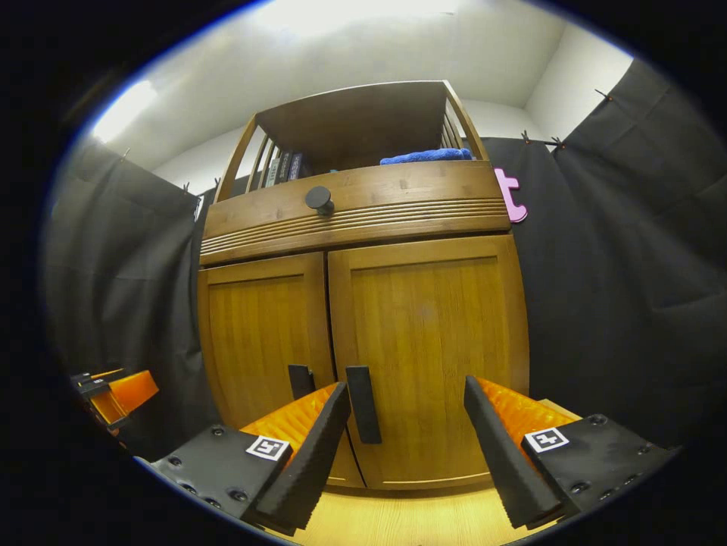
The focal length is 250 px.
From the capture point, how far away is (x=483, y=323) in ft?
0.910

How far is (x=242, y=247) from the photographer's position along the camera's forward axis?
1.228 feet

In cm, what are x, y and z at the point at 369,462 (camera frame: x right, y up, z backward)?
(-0.6, -34.5, -27.7)

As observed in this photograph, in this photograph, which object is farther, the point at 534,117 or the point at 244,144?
the point at 534,117

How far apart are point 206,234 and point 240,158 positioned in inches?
10.80

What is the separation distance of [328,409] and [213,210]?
48.2 cm

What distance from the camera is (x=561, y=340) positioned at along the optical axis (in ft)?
2.175

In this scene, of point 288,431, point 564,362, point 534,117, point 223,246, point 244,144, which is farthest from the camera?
point 534,117

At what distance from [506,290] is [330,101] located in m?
0.692

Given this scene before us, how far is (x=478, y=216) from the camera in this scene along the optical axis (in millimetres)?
311

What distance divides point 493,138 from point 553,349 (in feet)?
3.641

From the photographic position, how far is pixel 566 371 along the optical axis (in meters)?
0.625

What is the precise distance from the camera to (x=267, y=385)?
336 mm

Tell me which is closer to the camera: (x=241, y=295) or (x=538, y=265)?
(x=241, y=295)

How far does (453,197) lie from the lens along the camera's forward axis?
32.7cm

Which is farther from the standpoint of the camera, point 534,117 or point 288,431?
point 534,117

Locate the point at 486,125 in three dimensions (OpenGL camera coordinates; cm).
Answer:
(85.8, 127.5, -131.5)

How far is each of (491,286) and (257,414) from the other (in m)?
0.453

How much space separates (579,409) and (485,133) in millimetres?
1983

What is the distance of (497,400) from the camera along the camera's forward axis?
9.8 cm

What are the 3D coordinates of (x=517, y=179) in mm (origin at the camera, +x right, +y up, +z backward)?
(641, 469, -810)

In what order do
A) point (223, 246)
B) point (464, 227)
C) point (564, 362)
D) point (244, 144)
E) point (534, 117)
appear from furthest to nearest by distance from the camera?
point (534, 117)
point (564, 362)
point (244, 144)
point (223, 246)
point (464, 227)

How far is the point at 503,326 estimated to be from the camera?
270 millimetres
